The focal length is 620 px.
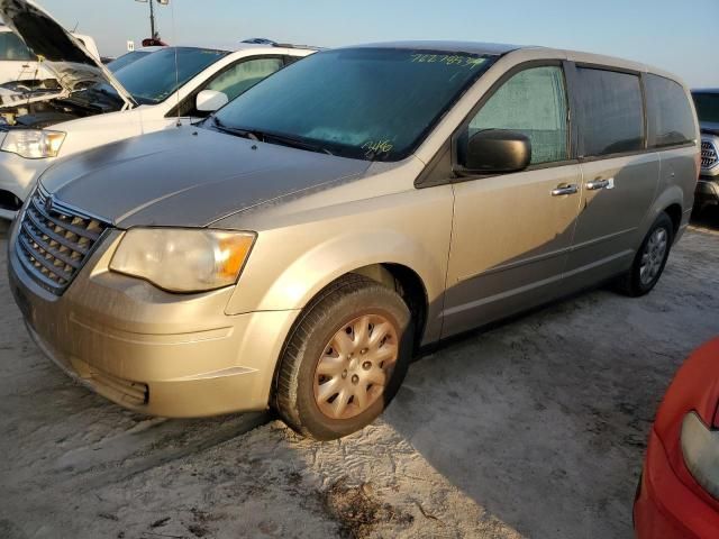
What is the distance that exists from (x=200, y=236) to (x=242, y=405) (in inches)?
25.9

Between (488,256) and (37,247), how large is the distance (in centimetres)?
200

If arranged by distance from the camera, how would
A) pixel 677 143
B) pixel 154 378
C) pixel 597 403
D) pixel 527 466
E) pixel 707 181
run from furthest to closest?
pixel 707 181 > pixel 677 143 > pixel 597 403 > pixel 527 466 > pixel 154 378

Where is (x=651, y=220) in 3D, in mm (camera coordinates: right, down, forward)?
(2071, -347, 4430)

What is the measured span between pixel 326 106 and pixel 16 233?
61.2 inches

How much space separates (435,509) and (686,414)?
995 mm

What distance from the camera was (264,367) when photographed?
2289mm

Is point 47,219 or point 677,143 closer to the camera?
point 47,219

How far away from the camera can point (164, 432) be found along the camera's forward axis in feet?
8.65

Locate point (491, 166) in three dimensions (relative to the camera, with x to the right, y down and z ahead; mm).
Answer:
(589, -459, 2783)

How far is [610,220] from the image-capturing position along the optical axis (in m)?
3.92

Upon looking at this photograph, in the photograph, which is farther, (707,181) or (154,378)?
(707,181)

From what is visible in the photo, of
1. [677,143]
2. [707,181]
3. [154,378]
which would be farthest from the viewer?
[707,181]

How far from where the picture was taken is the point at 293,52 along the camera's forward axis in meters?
6.12

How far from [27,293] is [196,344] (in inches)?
31.9

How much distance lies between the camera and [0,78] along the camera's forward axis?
10344 mm

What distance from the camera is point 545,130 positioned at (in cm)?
336

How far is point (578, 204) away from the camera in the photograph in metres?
3.54

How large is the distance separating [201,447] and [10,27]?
403cm

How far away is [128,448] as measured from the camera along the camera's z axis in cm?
251

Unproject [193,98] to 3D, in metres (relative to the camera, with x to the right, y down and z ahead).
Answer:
(-1.42, -1.47, 5.36)

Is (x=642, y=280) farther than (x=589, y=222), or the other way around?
(x=642, y=280)

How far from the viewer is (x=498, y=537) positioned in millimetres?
2219
